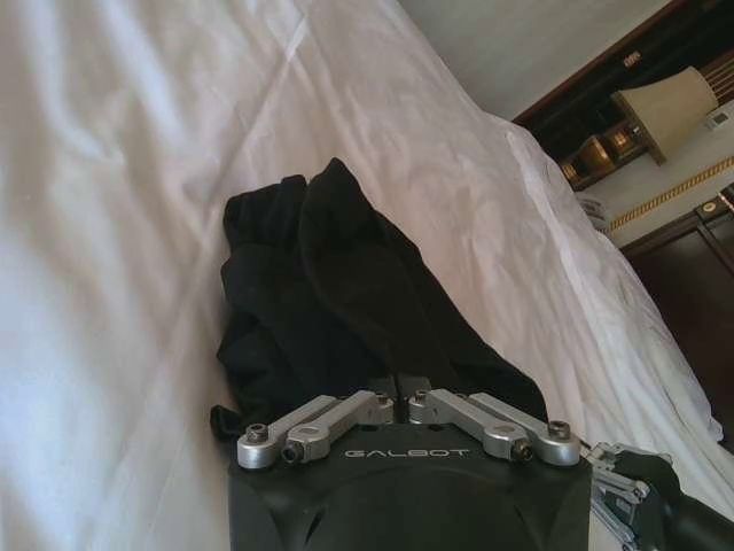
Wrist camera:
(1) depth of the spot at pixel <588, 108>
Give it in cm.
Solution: 329 cm
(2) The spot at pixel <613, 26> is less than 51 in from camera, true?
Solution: Nope
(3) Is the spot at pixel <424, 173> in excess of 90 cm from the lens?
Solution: Nope
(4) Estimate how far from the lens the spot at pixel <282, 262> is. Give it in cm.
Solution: 28 cm
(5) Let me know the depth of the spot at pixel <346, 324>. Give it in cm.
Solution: 26 cm
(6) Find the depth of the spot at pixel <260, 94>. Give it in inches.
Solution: 17 in
